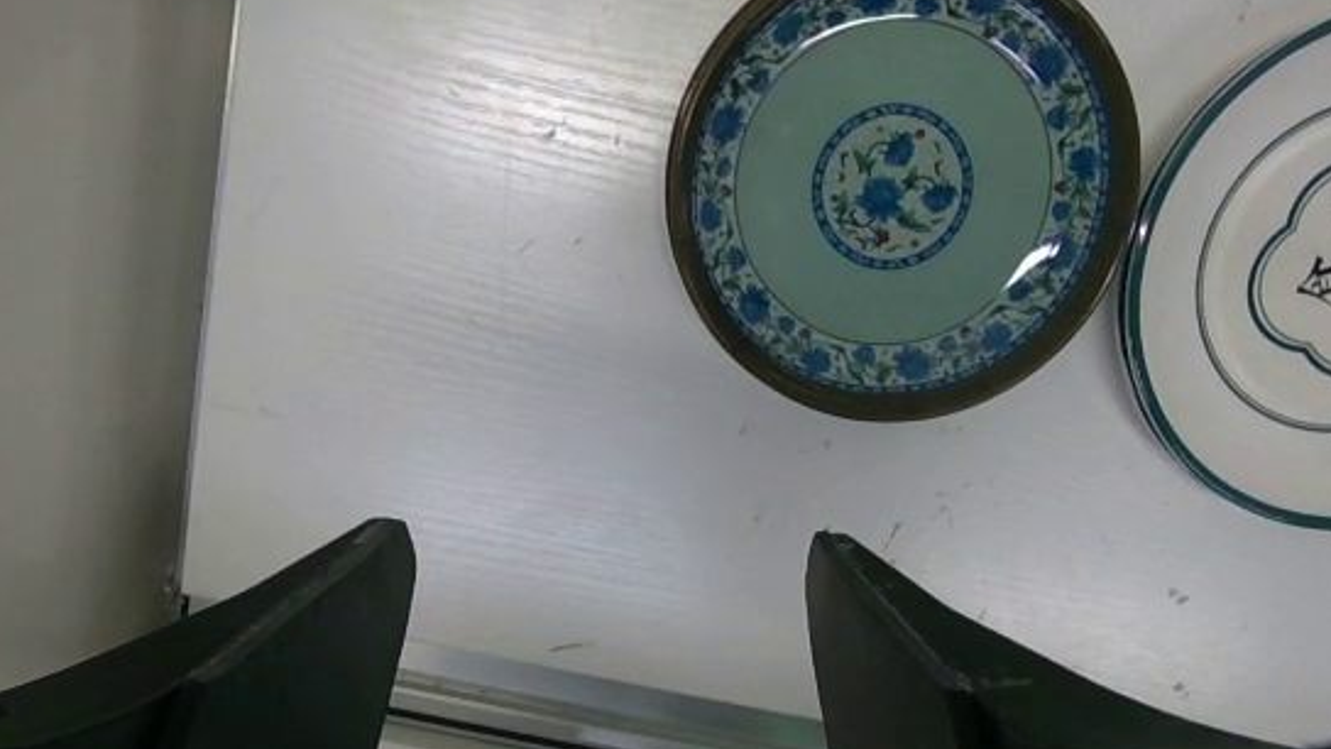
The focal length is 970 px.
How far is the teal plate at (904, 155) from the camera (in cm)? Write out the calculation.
Physical size ≈ 15.1 cm
Edge pixels: (706, 59), (1098, 294)
Size in the image = √((1098 − 706)² + (294 − 59)²) = 457 px
Depth = focal length × physical size / size in the image = 970 × 15.1 / 457 = 32.1 cm
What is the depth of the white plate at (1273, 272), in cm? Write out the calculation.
Physical size ≈ 16.0 cm
Edge pixels: (1272, 50), (1272, 515)
Size in the image = 515 − 50 = 465 px
Depth = focal length × physical size / size in the image = 970 × 16.0 / 465 = 33.4 cm
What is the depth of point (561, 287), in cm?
34.8
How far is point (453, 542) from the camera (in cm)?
37.3
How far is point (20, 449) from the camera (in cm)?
36.4
